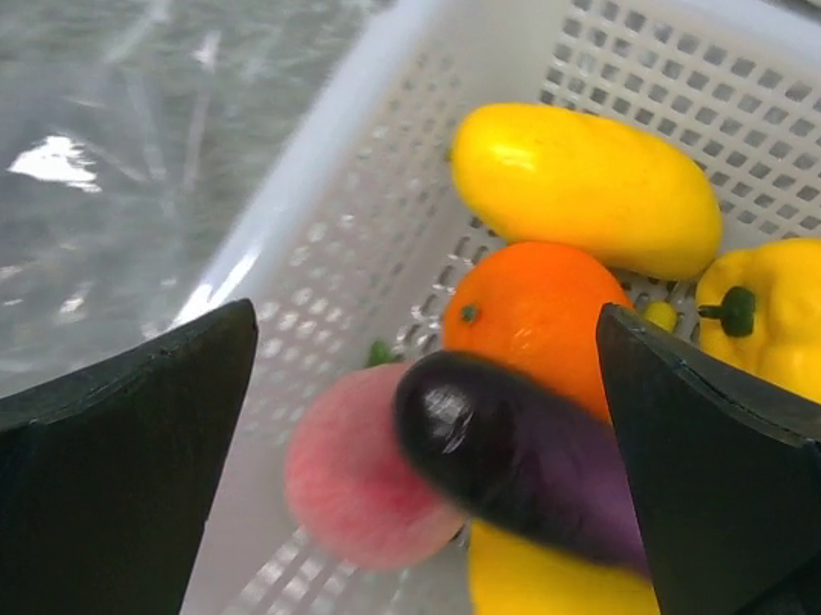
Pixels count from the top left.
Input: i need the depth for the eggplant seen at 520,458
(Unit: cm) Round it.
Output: 16 cm
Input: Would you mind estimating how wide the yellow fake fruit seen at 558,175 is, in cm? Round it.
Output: 5 cm
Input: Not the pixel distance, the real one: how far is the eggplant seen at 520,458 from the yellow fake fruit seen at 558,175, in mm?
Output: 111 mm
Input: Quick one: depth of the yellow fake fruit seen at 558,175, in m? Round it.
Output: 0.23 m
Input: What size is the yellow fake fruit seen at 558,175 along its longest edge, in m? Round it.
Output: 0.11 m
